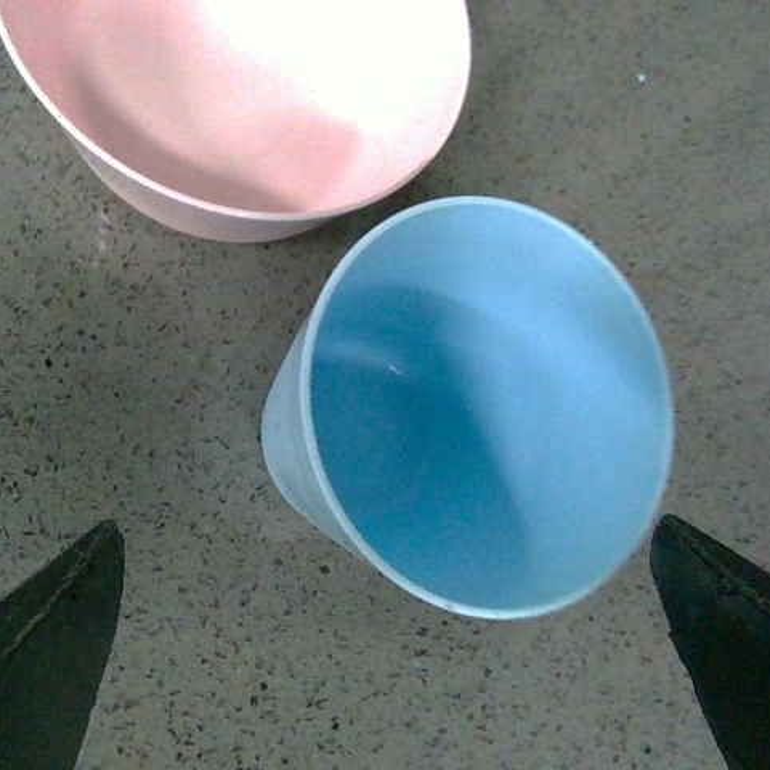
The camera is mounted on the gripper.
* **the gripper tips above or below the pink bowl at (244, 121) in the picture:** below
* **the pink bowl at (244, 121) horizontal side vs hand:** left
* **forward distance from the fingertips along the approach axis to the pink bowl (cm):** 13.1
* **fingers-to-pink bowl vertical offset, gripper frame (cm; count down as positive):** -4.5
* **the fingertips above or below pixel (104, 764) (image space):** above
